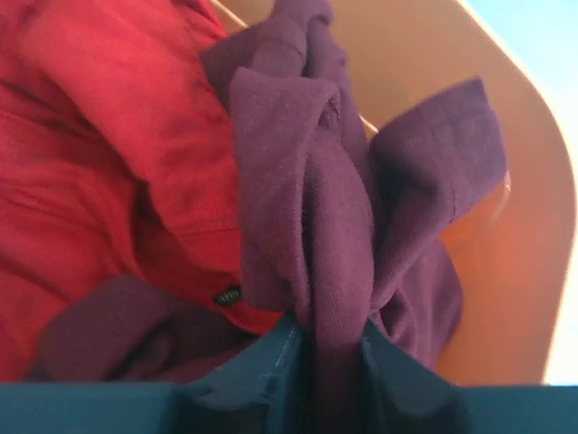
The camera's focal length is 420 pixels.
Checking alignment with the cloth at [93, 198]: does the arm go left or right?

That's left.

